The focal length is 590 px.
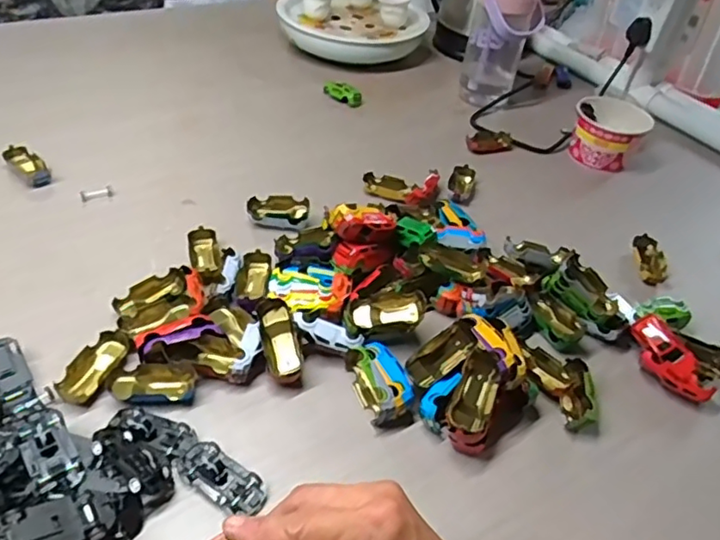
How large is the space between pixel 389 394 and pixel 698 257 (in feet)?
1.422

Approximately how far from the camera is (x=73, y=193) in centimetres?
63.9

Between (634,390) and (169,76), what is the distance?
766mm

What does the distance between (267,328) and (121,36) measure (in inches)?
27.85

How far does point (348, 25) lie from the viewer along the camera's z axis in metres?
0.973

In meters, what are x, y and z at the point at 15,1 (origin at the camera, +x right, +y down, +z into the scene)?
(-1.062, -0.830, 1.830)

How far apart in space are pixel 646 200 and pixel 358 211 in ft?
1.278

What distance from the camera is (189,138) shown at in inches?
28.50

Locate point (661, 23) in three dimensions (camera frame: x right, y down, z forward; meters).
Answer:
(0.419, -0.342, 0.823)

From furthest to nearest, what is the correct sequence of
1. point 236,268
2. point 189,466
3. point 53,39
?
point 53,39, point 236,268, point 189,466

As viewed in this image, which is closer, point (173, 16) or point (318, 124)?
point (318, 124)

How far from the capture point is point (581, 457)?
1.527 ft

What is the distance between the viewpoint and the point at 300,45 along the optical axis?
93.8 centimetres

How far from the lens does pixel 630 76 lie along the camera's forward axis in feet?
2.926

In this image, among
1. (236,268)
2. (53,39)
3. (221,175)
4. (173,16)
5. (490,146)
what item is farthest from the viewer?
(173,16)

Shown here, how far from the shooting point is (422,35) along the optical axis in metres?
1.007

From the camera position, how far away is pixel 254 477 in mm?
412

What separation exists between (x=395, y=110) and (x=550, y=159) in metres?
0.233

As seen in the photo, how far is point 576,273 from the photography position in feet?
1.792

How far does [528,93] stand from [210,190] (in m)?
0.555

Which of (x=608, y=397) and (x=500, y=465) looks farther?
(x=608, y=397)

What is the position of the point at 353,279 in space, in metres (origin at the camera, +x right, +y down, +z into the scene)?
(-0.007, 0.009, 0.563)

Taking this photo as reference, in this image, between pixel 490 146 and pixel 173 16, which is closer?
pixel 490 146
